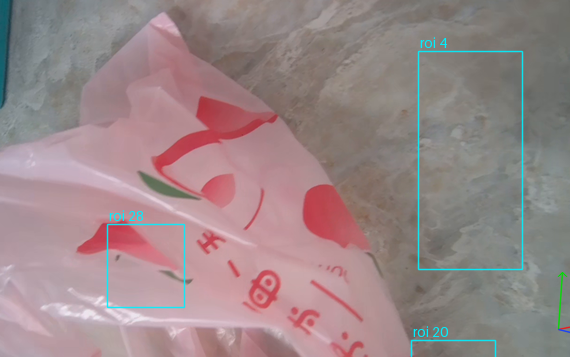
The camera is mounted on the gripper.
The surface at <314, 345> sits 12.7 cm from the camera.
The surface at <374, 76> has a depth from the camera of 22.1 cm.
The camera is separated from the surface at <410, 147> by 21.4 cm.
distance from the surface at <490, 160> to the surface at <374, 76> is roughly 8.0 cm
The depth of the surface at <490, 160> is 20.3 cm.
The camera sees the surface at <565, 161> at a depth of 19.5 cm.
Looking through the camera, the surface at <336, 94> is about 22.7 cm away.
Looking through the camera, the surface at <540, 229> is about 19.7 cm away.
